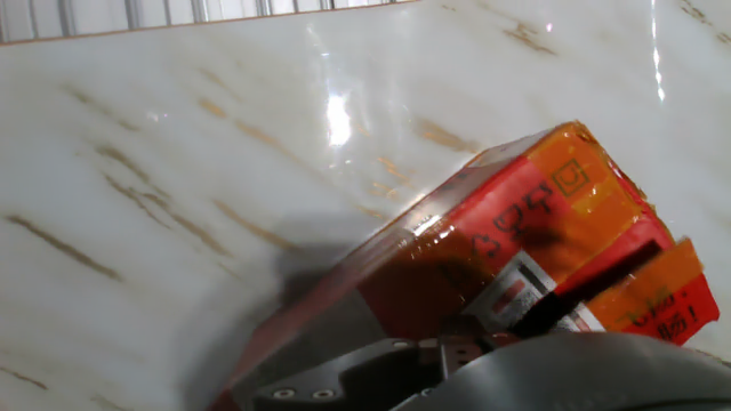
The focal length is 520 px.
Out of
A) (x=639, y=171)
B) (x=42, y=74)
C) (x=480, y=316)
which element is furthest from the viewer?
(x=639, y=171)

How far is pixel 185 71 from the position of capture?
36.7 centimetres

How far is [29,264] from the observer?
36.3 centimetres

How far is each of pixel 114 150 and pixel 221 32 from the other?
112 millimetres

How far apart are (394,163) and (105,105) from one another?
0.208 metres

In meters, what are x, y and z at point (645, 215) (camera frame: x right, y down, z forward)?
(0.132, 0.004, 0.251)

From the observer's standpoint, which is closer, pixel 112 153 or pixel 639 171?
pixel 112 153

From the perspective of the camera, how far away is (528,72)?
39.0cm

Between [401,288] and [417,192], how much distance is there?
0.158m

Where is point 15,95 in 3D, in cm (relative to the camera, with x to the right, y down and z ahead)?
(-24.7, -7.8, 35.7)

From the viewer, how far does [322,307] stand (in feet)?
0.797

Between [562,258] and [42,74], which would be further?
[42,74]

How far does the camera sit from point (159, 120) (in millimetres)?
367

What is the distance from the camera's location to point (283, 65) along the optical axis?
373 millimetres

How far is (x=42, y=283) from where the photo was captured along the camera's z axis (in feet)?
1.196

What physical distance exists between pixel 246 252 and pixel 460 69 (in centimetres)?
20.9

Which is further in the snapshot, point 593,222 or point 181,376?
point 181,376

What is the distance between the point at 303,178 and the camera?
37.8 centimetres

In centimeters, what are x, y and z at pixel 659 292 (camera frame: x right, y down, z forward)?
(13.2, 3.9, 23.8)

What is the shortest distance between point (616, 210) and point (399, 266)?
10.8 centimetres

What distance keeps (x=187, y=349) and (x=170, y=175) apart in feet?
0.417

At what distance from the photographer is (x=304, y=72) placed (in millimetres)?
375

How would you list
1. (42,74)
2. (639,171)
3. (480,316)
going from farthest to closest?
1. (639,171)
2. (42,74)
3. (480,316)
